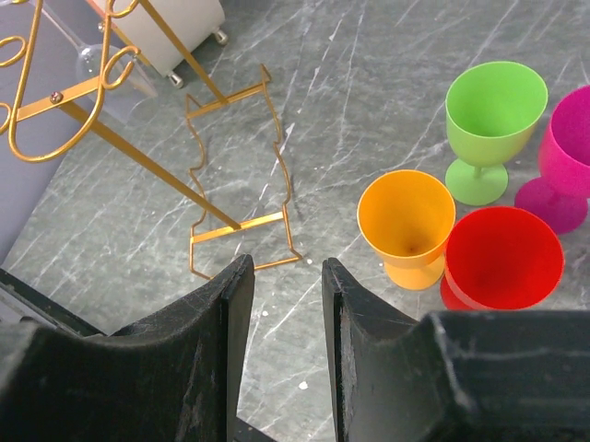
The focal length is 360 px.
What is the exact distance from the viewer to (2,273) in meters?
0.715

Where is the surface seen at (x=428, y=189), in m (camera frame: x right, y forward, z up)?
(0.116, 0.334, 0.027)

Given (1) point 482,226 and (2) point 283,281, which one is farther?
(2) point 283,281

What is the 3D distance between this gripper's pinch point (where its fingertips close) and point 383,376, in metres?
0.099

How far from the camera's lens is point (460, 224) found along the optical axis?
0.299 meters

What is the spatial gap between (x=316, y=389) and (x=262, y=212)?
26.2 centimetres

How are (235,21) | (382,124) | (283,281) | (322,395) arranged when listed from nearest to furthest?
(322,395), (283,281), (382,124), (235,21)

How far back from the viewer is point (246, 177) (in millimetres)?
593

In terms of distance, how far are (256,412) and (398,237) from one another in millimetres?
286

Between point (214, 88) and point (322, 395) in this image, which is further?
point (214, 88)

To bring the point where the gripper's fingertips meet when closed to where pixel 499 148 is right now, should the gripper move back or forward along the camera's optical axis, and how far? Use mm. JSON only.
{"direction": "forward", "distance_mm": 178}

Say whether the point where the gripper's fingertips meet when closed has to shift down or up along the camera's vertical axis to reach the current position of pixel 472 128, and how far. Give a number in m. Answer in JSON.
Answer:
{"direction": "up", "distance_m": 0.114}

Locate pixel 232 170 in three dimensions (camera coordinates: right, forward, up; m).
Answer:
(-0.116, 0.608, 0.080)

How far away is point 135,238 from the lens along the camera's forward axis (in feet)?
2.060

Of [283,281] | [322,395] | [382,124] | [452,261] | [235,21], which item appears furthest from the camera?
[235,21]

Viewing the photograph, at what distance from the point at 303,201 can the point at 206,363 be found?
466 millimetres

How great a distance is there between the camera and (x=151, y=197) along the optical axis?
64.9 cm

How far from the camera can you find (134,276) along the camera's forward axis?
0.600 metres

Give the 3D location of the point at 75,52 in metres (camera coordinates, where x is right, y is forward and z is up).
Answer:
(-0.489, 0.773, 0.359)

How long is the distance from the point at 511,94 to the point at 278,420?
17.74 inches

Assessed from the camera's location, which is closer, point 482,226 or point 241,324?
point 241,324

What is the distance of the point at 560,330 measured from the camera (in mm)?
33

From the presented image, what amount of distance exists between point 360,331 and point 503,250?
0.314 metres

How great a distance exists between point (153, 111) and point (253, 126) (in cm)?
24.4

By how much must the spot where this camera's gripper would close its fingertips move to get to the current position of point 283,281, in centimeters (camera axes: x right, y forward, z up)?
(-2.3, 36.0, -7.1)

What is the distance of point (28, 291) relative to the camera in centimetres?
67.4

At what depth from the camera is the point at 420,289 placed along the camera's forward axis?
1.461 feet
